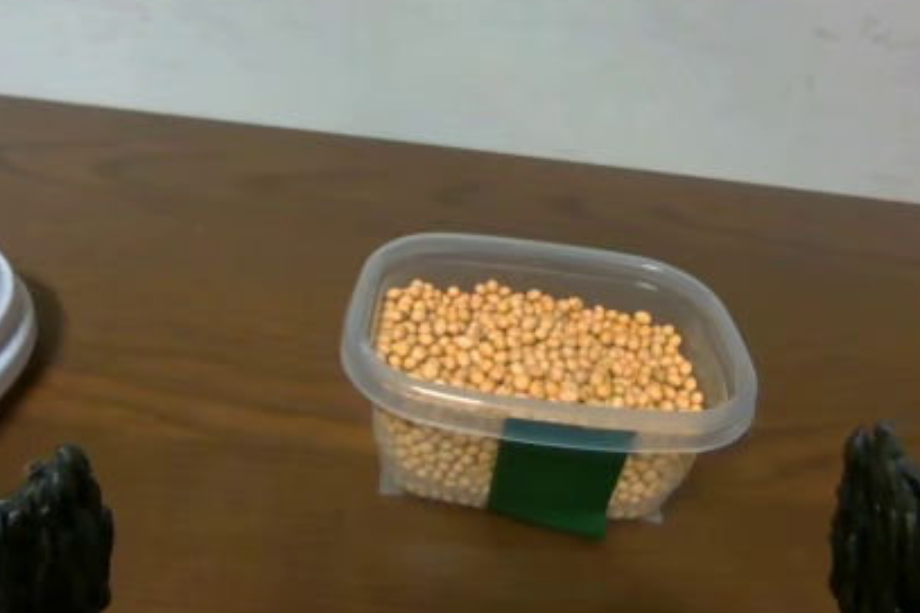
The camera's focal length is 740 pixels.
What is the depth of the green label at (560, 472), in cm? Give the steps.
Real span ≈ 4.5 cm
Edges: (499, 457), (613, 485)
Span in the image = √((613 - 499)² + (485 - 457)²) = 117 px
Depth = focal length · real span / span in the image = 740 · 4.5 / 117 = 28.5 cm
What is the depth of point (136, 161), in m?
0.534
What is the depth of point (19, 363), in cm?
31.7
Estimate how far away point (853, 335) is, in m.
0.458
